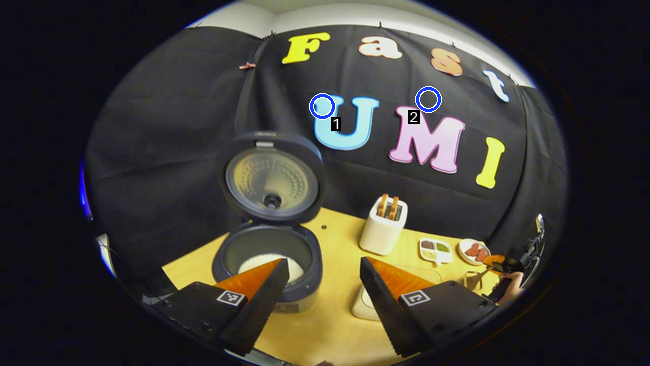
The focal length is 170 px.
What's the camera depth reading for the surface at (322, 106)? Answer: It's 737 millimetres away.
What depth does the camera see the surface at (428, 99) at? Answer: Looks like 540 millimetres.
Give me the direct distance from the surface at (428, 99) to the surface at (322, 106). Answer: 537 millimetres
